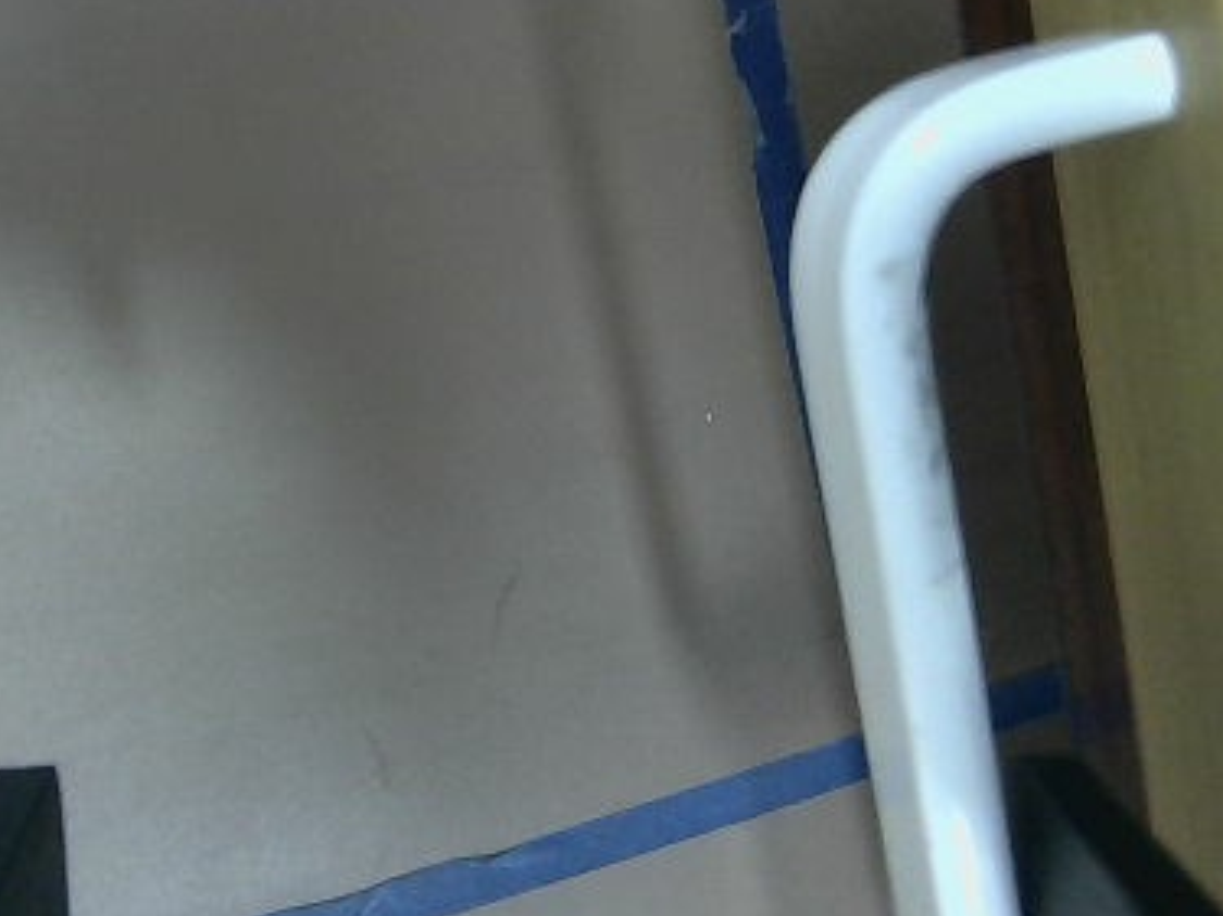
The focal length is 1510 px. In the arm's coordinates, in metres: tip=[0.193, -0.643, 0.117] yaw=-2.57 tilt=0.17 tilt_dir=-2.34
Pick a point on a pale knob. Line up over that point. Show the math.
Pale knob: pixel (888, 343)
Going straight down, the gripper lands at: (367, 515)
Error right in the image ≈ 0.040 m
Error up in the image ≈ 0.047 m
Image right, in the arm's axes = (cos(yaw), sin(yaw)) = (cos(-2.57), sin(-2.57)) = (-0.841, -0.541)
Image up, in the arm's axes = (-sin(yaw), cos(yaw)) = (0.541, -0.841)
Move = error right * image right + error up * image up = 0.040 * (-0.841, -0.541) + 0.047 * (0.541, -0.841) = (-0.008, -0.061) m
New position = tip + move = (0.193, -0.643) + (-0.008, -0.061) = (0.185, -0.704) m
Length of the move = sqrt((-0.008)^2 + (-0.061)^2) = 0.062 m
Lined up before the move (within 0.02 m)? 0.062 >= 0.02, so no
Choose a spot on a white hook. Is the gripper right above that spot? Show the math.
White hook: pixel (914, 539)
Going straight down, the gripper lands at: (367, 515)
Error right in the image ≈ 0.043 m
Error up in the image ≈ 0.026 m
Image right, in the arm's axes = (cos(yaw), sin(yaw)) = (cos(-2.57), sin(-2.57)) = (-0.841, -0.541)
Image up, in the arm's axes = (-sin(yaw), cos(yaw)) = (0.541, -0.841)
Move = error right * image right + error up * image up = 0.043 * (-0.841, -0.541) + 0.026 * (0.541, -0.841) = (-0.022, -0.045) m
New position = tip + move = (0.193, -0.643) + (-0.022, -0.045) = (0.171, -0.688) m
Length of the move = sqrt((-0.022)^2 + (-0.045)^2) = 0.050 m
Lined up (within 0.02 m)? 0.050 >= 0.02, so no
